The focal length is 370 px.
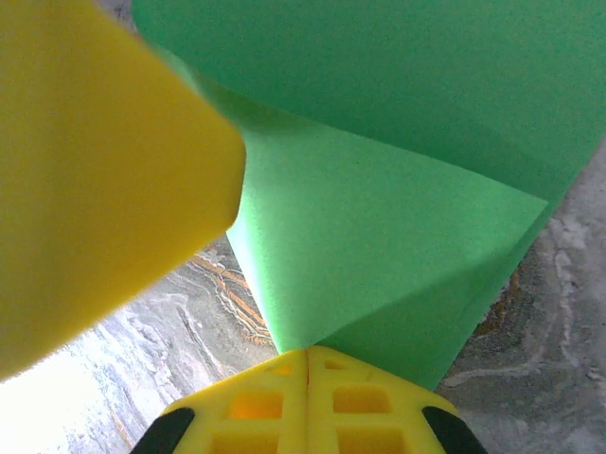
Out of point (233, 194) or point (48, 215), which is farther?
point (233, 194)

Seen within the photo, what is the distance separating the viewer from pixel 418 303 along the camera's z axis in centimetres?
8.1

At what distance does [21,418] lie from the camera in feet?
0.523

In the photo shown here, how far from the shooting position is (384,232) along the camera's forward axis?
0.266ft

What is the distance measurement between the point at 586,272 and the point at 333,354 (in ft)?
0.176

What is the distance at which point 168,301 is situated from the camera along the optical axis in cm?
11.4

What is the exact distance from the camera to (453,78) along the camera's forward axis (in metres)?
0.072

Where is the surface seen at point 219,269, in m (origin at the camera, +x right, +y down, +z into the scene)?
(-0.024, 0.012, 0.104)

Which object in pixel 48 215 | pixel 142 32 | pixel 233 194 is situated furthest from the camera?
pixel 142 32

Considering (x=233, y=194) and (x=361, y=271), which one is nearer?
(x=233, y=194)

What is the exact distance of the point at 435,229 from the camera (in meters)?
0.077

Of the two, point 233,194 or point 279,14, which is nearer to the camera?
point 233,194

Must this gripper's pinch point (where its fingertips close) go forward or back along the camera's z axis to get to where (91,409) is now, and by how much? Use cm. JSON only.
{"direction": "forward", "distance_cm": 4.5}

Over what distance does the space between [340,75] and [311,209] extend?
0.030 m

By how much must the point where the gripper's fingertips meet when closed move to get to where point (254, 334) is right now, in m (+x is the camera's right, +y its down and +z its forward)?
(-0.015, -0.006, 0.009)

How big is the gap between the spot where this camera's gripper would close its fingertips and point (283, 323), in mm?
13

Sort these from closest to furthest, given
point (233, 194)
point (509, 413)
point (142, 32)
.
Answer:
point (233, 194), point (509, 413), point (142, 32)

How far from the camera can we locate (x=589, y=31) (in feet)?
0.207

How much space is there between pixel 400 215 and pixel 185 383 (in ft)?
0.283

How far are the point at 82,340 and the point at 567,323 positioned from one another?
0.148 metres

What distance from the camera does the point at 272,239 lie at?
9.3 cm

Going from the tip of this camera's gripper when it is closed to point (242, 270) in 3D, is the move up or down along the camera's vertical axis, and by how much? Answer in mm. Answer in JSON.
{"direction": "up", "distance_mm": 24}

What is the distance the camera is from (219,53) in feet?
0.299

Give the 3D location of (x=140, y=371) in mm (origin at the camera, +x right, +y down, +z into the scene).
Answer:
(-55, 49, 124)

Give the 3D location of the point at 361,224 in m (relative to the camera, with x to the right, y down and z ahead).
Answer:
(0.013, -0.001, 0.083)

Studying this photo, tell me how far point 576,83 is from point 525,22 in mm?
14
